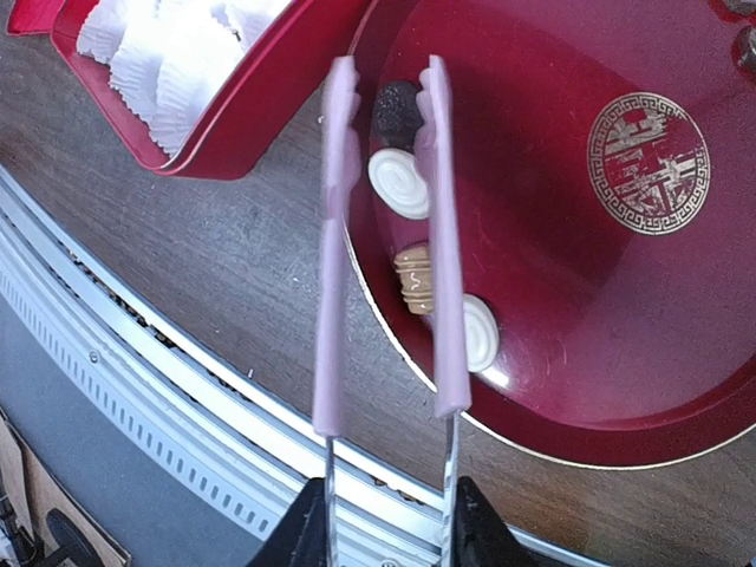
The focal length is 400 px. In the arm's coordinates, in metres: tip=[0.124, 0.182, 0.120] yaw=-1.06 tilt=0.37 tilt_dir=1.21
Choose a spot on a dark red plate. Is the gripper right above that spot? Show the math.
Dark red plate: pixel (605, 112)
Spot straight below the gripper: (438, 370)
Error right in the image ≈ 0.082 m
Error up in the image ≈ 0.124 m
Image right, in the arm's axes = (cos(yaw), sin(yaw)) = (cos(-1.06), sin(-1.06)) = (0.489, -0.872)
Image up, in the arm's axes = (-sin(yaw), cos(yaw)) = (0.872, 0.489)
Move = error right × image right + error up × image up = 0.082 × (0.489, -0.872) + 0.124 × (0.872, 0.489) = (0.148, -0.011) m
Target = tip + move = (0.124, 0.182) + (0.148, -0.011) = (0.272, 0.171) m
Length of the move = √(0.148² + (-0.011)²) = 0.148 m
Lined up (within 0.02 m)? 0.148 ≥ 0.02, so no
